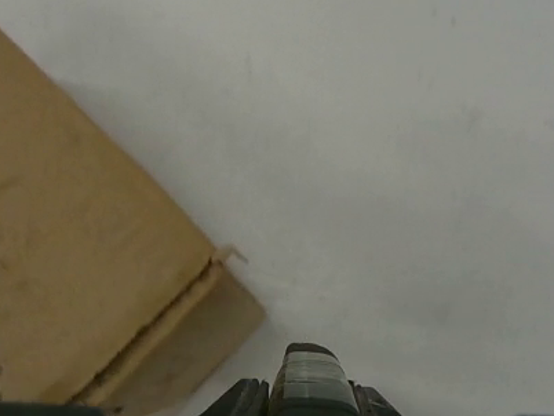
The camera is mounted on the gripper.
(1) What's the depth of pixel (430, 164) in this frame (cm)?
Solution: Approx. 36.7 centimeters.
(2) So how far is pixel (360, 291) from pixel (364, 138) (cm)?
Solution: Approx. 10.5 centimeters.
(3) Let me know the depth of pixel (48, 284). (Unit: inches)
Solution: Approx. 7.1 inches.
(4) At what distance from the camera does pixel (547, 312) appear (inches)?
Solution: Approx. 13.6 inches.
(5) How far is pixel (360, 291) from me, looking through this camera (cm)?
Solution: Approx. 35.4 centimeters.
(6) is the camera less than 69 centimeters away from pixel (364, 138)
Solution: Yep.
